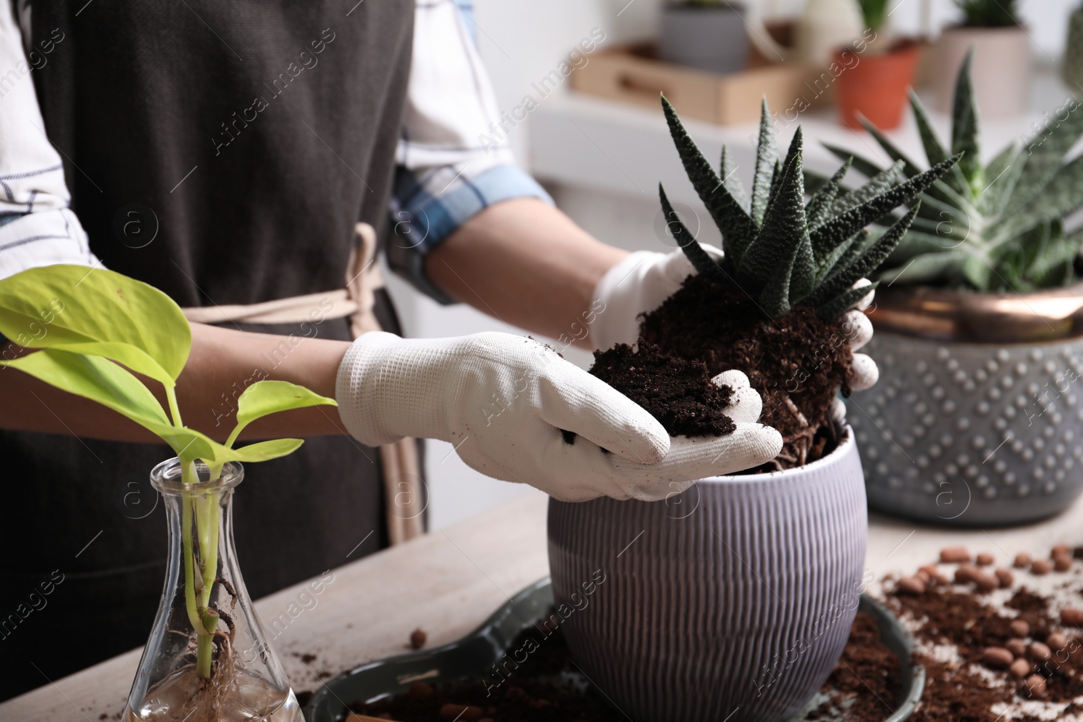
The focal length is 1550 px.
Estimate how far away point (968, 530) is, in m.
1.000
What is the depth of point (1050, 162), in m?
1.021
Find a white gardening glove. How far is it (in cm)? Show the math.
Pixel: (533, 417)
Endpoints: (338, 375), (774, 456)
Apparent size = sqrt((774 - 338)^2 + (456 - 375)^2) = 443 px
Actual size ≈ 23.0 cm
Depth = focal length * actual size / apparent size = 1550 * 23.0 / 443 = 80.5 cm
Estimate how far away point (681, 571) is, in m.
0.813
